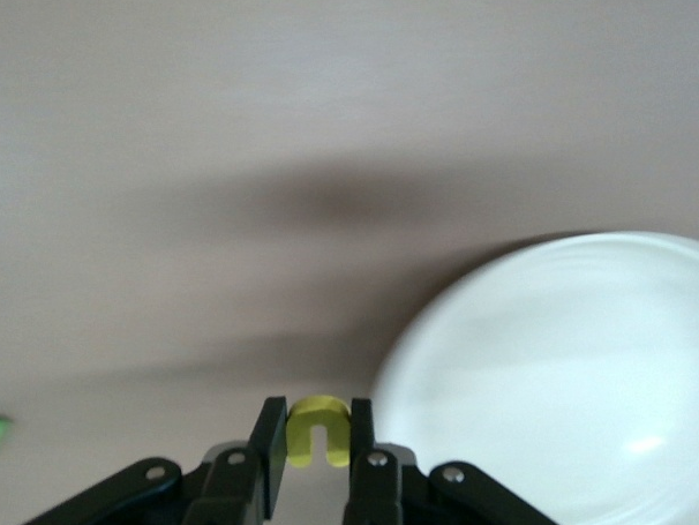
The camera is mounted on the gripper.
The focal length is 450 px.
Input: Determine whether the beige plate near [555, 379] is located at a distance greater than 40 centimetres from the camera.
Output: No.
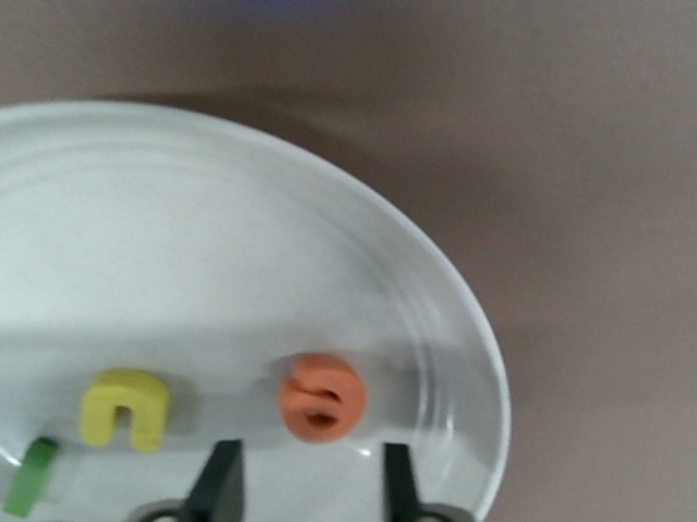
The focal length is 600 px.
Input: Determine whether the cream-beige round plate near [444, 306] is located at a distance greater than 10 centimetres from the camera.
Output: Yes.
